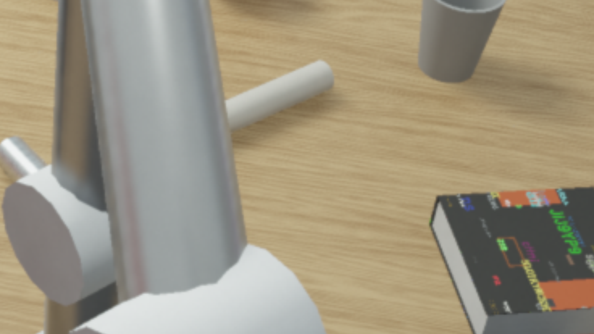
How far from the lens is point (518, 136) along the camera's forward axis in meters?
1.258

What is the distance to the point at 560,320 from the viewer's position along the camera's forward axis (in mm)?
1088

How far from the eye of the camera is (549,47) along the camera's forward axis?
1351 millimetres

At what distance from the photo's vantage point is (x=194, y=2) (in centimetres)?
68.1

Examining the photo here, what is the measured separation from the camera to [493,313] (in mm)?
1066

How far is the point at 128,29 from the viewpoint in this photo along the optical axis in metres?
0.668

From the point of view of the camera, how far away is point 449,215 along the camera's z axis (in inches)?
44.59
